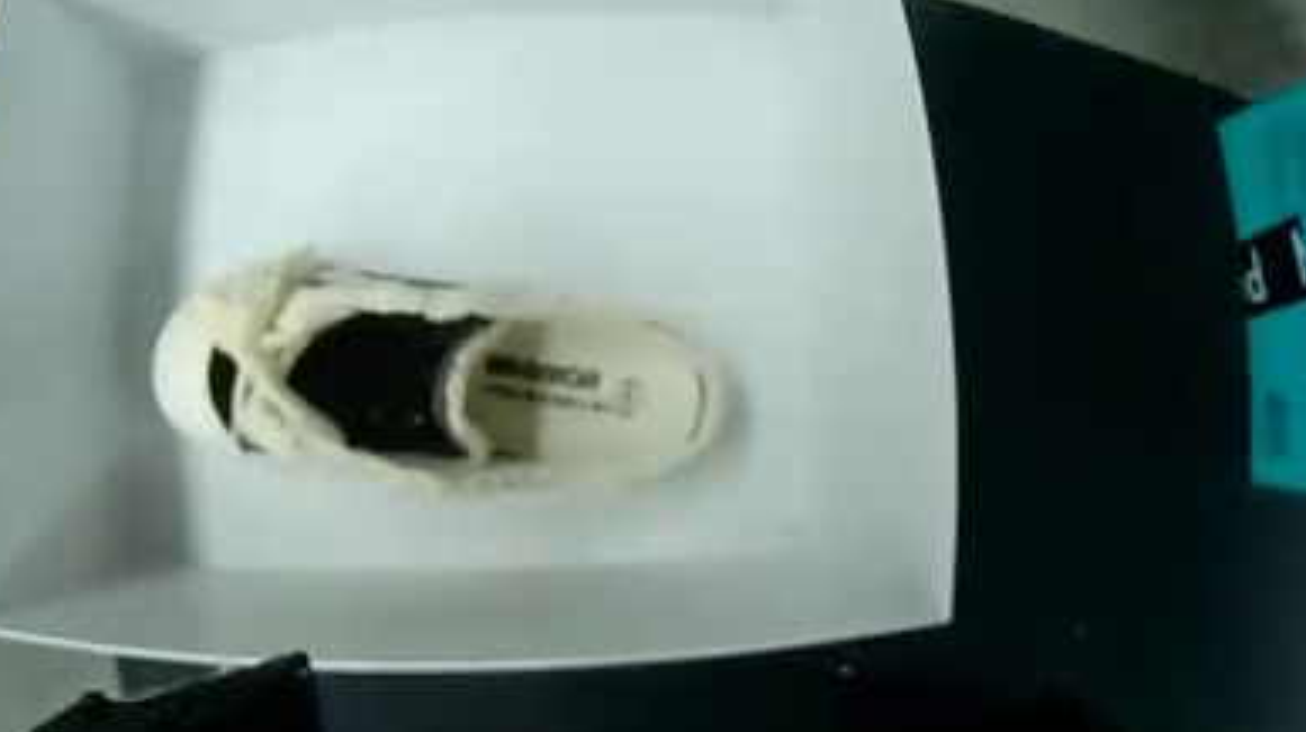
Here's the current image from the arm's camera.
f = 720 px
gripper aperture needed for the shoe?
Approximately 0.076 m.
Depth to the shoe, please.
It's about 0.266 m away.
